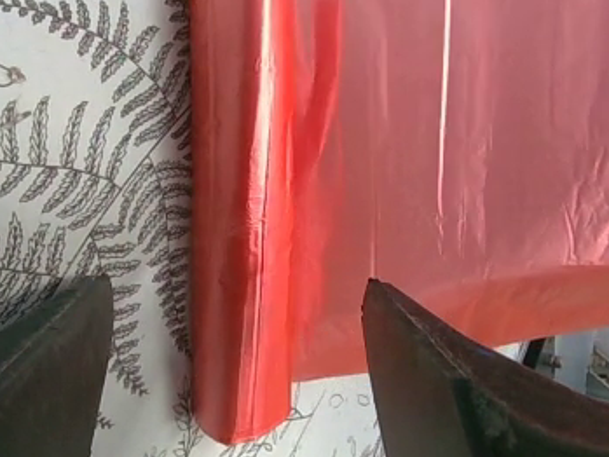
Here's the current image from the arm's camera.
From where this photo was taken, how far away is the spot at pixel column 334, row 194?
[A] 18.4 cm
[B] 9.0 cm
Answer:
[A] 18.4 cm
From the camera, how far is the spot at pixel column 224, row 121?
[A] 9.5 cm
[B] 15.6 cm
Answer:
[B] 15.6 cm
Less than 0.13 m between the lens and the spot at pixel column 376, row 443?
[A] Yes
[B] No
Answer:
[B] No
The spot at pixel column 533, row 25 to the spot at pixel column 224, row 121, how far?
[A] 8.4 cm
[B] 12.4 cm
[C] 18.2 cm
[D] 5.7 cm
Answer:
[A] 8.4 cm
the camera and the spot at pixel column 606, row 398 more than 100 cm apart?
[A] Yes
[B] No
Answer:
[B] No
